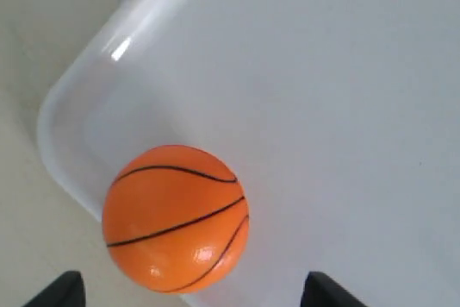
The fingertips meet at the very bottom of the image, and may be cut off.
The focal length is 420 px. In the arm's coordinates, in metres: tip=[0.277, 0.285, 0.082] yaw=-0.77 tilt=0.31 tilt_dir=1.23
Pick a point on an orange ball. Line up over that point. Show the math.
Orange ball: pixel (176, 210)
Spot straight below the gripper: (204, 275)
Offset right in the picture ≈ -0.010 m
Offset up in the picture ≈ 0.023 m
Picture right, in the arm's axes = (cos(yaw), sin(yaw)) = (cos(-0.77), sin(-0.77)) = (0.718, -0.696)
Picture up, in the arm's axes = (-sin(yaw), cos(yaw)) = (0.696, 0.718)
Move = offset right × picture right + offset up × picture up = -0.010 × (0.718, -0.696) + 0.023 × (0.696, 0.718) = (0.009, 0.023) m
New position = tip + move = (0.277, 0.285) + (0.009, 0.023) = (0.286, 0.308) m
Length of the move = √(0.009² + 0.023²) = 0.025 m
Lined up before moving (within 0.02 m)? 0.025 ≥ 0.02, so no
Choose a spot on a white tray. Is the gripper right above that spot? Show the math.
White tray: pixel (337, 105)
Spot straight below the gripper: (204, 275)
Offset right in the picture ≈ 0.053 m
Offset up in the picture ≈ 0.066 m
Picture right, in the arm's axes = (cos(yaw), sin(yaw)) = (cos(-0.77), sin(-0.77)) = (0.718, -0.696)
Picture up, in the arm's axes = (-sin(yaw), cos(yaw)) = (0.696, 0.718)
Move = offset right × picture right + offset up × picture up = 0.053 × (0.718, -0.696) + 0.066 × (0.696, 0.718) = (0.084, 0.011) m
New position = tip + move = (0.277, 0.285) + (0.084, 0.011) = (0.361, 0.296) m
Length of the move = √(0.084² + 0.011²) = 0.085 m
Lined up (within 0.02 m)? 0.085 ≥ 0.02, so no
